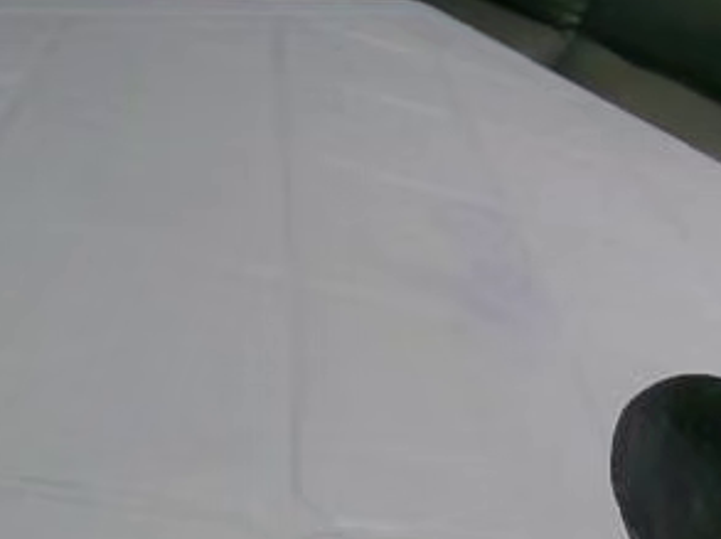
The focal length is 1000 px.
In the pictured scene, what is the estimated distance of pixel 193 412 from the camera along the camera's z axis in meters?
0.259

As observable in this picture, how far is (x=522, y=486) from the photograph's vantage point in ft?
0.962

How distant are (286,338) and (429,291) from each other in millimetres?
85

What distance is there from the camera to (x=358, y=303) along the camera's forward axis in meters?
0.350

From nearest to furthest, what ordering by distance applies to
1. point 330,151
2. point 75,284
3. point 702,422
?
point 702,422
point 75,284
point 330,151

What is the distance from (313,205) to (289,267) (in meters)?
0.061

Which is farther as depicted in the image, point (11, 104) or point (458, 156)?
point (458, 156)

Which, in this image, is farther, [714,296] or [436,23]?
[436,23]

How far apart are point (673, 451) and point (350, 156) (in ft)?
1.263

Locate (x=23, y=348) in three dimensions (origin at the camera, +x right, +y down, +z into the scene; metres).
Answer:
(-0.088, 0.020, 0.252)

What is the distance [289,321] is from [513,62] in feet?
1.622

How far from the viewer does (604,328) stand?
1.361 ft

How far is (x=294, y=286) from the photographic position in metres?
0.342

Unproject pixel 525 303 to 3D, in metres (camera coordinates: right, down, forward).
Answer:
(0.063, 0.014, 0.406)

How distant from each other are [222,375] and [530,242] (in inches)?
8.81

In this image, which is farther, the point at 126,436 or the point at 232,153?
the point at 232,153

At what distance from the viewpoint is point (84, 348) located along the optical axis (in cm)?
26.3

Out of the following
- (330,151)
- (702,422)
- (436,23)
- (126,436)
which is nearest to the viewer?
(702,422)

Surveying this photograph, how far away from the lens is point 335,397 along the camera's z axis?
293mm

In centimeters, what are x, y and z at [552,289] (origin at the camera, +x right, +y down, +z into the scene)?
(7.8, 0.9, 42.9)

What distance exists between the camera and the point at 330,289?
13.82 inches

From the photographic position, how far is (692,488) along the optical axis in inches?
3.67

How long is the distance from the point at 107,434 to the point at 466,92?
45.9 centimetres
